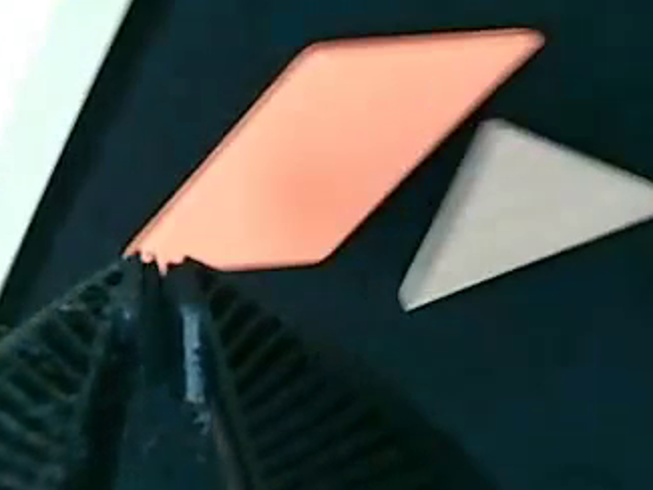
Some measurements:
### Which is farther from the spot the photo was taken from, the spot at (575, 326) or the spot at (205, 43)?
The spot at (575, 326), it's more distant.

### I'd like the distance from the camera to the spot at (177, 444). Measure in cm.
Approximately 17.5 cm.

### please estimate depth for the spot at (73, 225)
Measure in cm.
That's 15.6 cm.

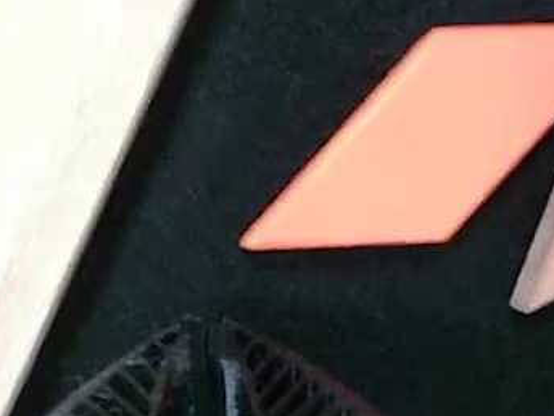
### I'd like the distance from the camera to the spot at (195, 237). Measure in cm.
Approximately 13.0 cm.

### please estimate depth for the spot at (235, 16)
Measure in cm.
That's 13.0 cm.

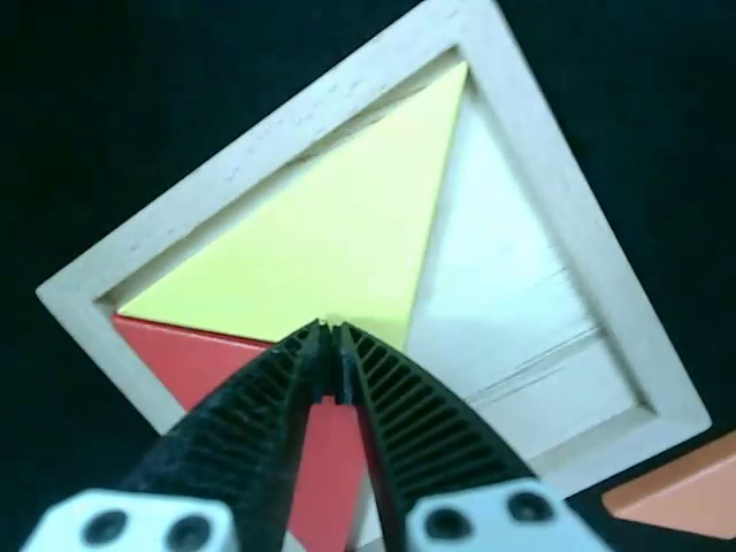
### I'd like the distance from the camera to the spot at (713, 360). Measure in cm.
Approximately 14.1 cm.

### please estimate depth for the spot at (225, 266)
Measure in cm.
That's 13.1 cm.

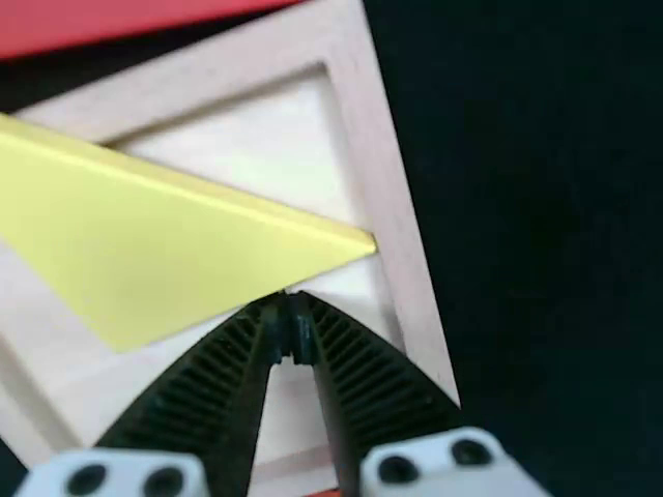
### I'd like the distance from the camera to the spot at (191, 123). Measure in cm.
Approximately 11.3 cm.

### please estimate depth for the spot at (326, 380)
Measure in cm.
That's 9.9 cm.

